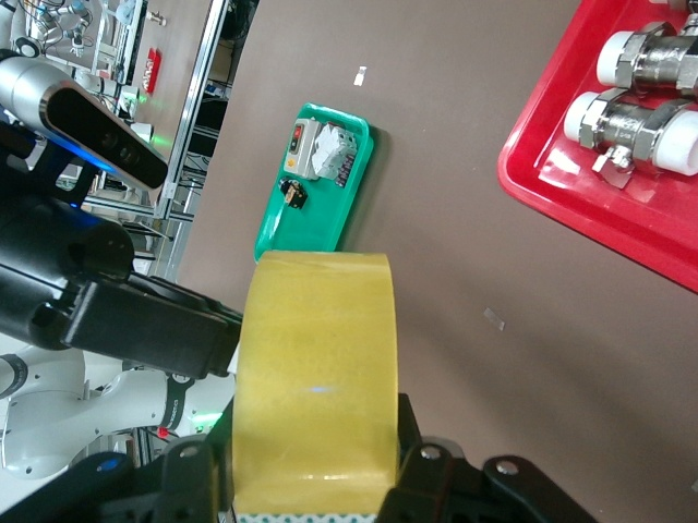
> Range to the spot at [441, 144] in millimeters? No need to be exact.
approximately 534 mm
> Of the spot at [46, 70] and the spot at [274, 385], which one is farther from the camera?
the spot at [46, 70]
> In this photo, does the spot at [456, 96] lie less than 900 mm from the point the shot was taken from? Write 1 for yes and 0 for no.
1
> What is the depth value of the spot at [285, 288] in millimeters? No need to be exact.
approximately 134 mm
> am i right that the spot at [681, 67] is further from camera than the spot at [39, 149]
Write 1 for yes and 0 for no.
1
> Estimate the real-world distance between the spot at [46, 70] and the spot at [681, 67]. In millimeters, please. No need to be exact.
approximately 389 mm
